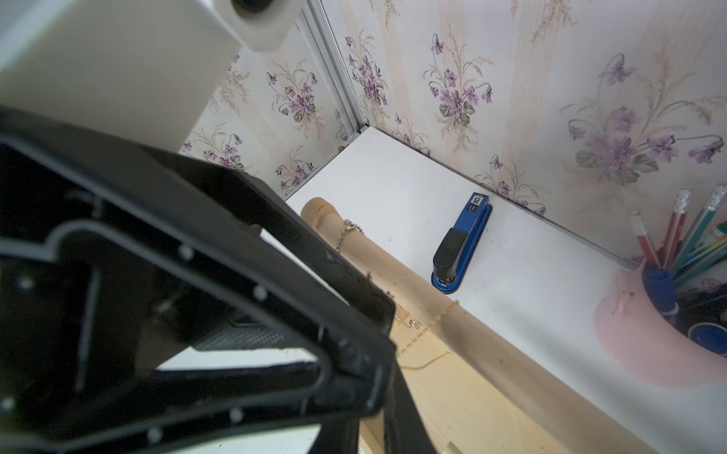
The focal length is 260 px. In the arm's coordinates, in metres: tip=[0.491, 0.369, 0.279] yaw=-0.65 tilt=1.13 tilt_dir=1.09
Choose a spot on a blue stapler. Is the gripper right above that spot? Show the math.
Blue stapler: at (461, 244)
Spot straight below the gripper: (367, 370)
Error right in the image ~ 0.058 m
Error up in the image ~ 0.171 m
Image right, in the arm's axes = (cos(yaw), sin(yaw)) = (cos(-0.65), sin(-0.65)) = (0.796, -0.605)
Image up, in the arm's axes = (-sin(yaw), cos(yaw)) = (0.605, 0.796)
Move = error right * image right + error up * image up = 0.058 * (0.796, -0.605) + 0.171 * (0.605, 0.796) = (0.150, 0.101) m
Goal = tip + move = (0.491, 0.369) + (0.150, 0.101) = (0.641, 0.470) m
Distance to move = sqrt(0.150**2 + 0.101**2) = 0.181 m
Lined up (within 0.02 m)? 0.181 >= 0.02, so no
